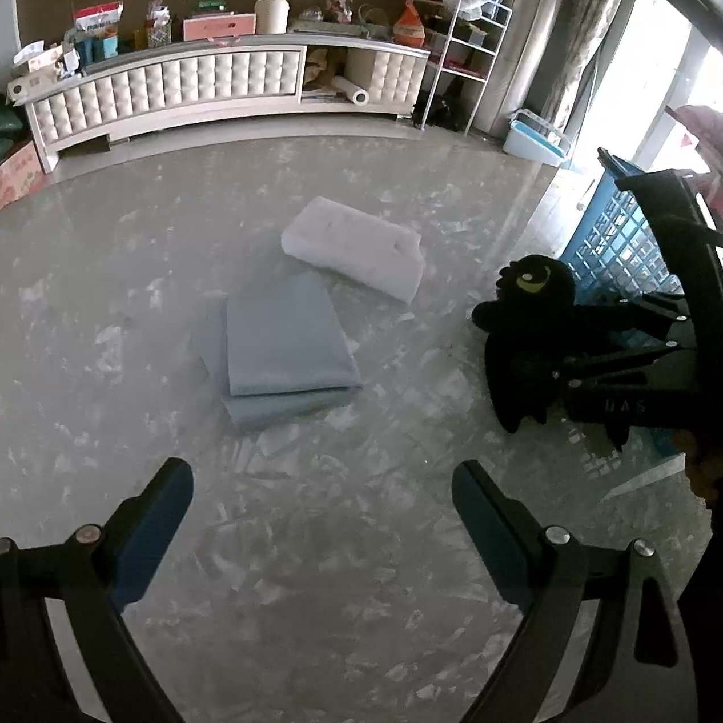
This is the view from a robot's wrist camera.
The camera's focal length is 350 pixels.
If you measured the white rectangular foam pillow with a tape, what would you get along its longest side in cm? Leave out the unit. 9.8
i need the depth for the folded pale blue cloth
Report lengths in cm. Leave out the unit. 19.5
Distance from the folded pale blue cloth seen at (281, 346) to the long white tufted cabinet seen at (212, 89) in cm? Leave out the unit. 142.5
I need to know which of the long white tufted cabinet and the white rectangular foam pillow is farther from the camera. long white tufted cabinet
